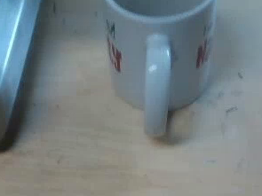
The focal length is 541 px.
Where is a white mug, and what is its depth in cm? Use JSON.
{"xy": [161, 28], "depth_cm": 35.6}
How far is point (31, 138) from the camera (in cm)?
42.6
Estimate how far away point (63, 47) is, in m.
0.48
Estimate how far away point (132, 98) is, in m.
0.43
